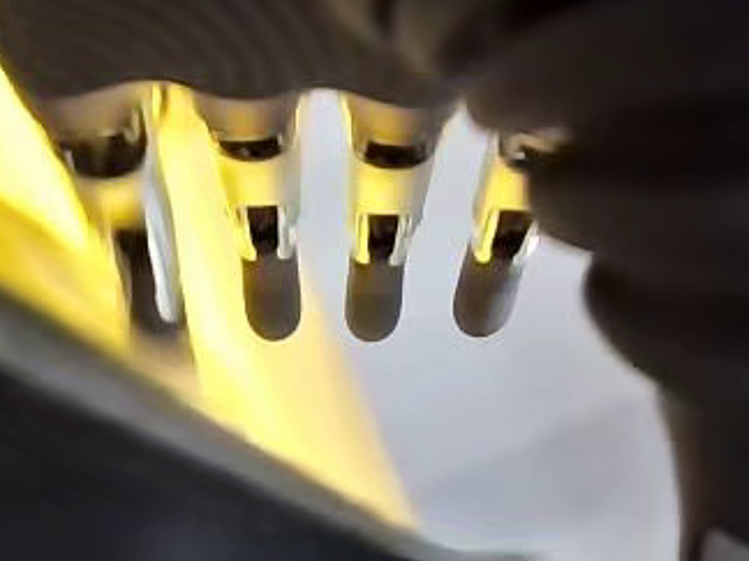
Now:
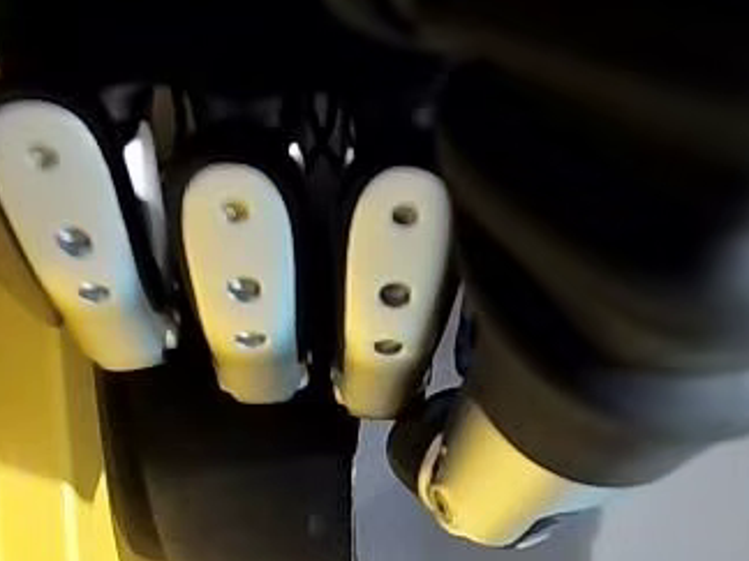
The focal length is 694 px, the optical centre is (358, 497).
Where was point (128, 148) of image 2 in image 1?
moved
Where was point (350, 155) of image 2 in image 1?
moved
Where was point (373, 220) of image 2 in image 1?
moved
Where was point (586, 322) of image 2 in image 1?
on the gripper
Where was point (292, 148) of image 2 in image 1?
moved
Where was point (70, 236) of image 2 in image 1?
moved
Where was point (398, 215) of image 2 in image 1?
moved
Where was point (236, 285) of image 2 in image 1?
moved
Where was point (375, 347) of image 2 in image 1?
moved
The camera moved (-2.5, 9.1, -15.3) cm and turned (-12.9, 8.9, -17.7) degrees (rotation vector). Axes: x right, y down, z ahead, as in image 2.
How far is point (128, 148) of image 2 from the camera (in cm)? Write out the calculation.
Match in image 1: it moved, so can't triangulate
Depth by eye ≈ 7.6 cm
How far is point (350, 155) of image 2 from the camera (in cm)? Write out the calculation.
Match in image 1: it moved, so can't triangulate
Depth by eye ≈ 7.7 cm
